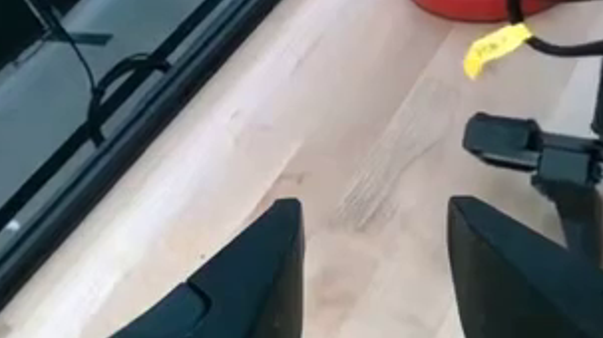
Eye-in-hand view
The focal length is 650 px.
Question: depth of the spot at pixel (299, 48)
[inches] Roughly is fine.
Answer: 20

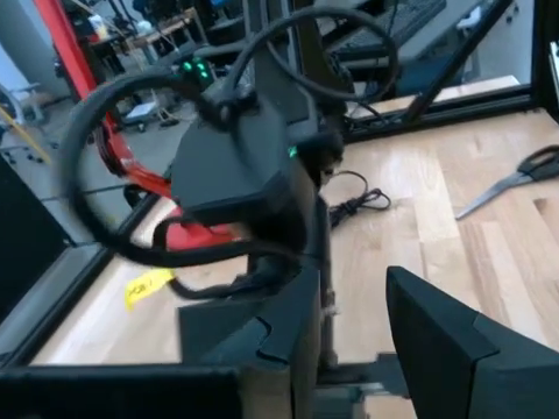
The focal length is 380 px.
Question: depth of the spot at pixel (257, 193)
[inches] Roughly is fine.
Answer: 7

